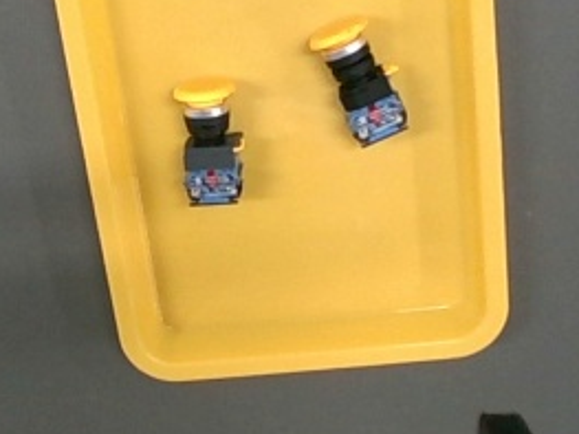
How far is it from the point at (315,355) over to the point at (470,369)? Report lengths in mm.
117
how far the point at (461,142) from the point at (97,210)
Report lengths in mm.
244
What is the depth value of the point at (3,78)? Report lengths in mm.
562
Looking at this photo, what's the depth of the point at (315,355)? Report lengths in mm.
600
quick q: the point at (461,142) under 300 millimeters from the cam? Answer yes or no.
No.
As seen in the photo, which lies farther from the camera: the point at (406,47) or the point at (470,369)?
point at (470,369)
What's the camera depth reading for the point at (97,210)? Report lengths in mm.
563
